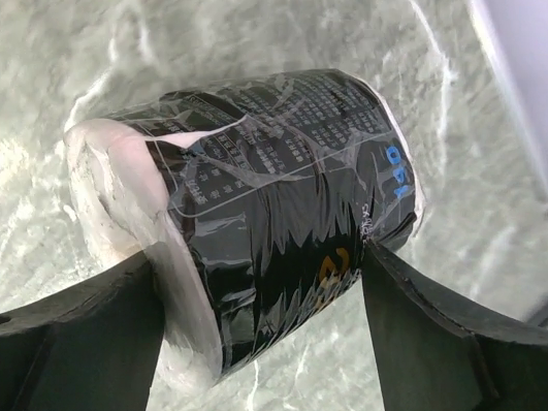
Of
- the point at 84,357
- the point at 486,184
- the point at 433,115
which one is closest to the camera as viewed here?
the point at 84,357

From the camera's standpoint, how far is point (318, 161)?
0.130m

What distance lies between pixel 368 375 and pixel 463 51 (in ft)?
0.758

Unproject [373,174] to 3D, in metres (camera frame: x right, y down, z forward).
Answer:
(0.035, -0.011, 0.143)

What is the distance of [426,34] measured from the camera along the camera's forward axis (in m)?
0.244

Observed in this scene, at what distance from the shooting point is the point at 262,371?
263 mm

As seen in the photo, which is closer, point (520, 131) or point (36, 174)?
point (36, 174)

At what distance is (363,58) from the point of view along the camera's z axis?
23.6 cm

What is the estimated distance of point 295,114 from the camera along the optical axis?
136mm

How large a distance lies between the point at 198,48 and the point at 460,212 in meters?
0.206

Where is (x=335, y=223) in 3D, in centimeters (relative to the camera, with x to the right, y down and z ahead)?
(2.0, 0.6, 13.1)

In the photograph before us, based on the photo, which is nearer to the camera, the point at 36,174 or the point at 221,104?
the point at 221,104

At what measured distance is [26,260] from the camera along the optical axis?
20.6 centimetres

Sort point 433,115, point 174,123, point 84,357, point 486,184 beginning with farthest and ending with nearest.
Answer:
point 486,184 > point 433,115 > point 174,123 > point 84,357

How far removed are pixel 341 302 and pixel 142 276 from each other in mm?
179

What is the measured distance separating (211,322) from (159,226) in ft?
0.094

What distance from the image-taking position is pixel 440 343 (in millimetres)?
75

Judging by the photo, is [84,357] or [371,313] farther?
[371,313]

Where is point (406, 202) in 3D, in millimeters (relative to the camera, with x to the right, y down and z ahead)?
(51, -1, 155)

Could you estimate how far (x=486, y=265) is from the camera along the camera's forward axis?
0.303m

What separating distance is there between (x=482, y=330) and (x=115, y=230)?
114mm

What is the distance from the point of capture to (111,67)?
197 mm

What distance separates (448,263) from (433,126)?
10.1 centimetres
